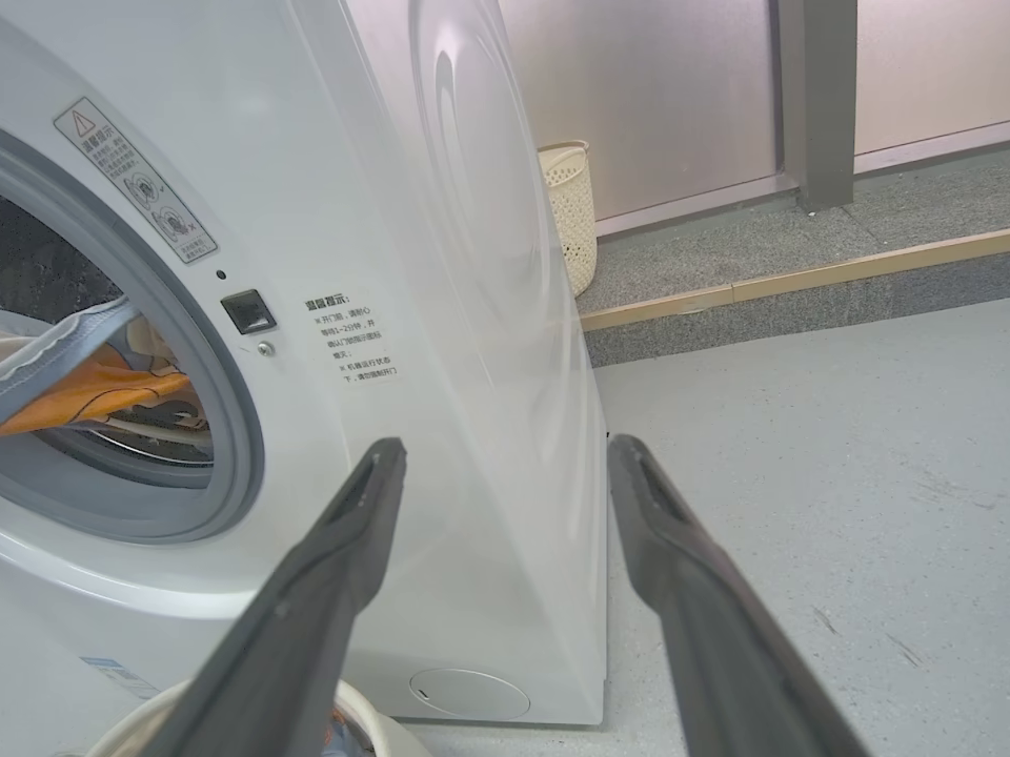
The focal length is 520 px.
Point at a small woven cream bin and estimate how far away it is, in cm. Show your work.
Position in the image: (563, 159)
Endpoints: (562, 143), (578, 295)
Apparent size = sqrt((578 - 562)^2 + (295 - 143)^2) = 153 px
True size: about 27.4 cm
Distance from the camera = focal length * true size / apparent size = 520 * 27.4 / 153 = 93.1 cm
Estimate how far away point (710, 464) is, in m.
0.75
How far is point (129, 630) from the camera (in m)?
0.50
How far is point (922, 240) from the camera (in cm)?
83.0
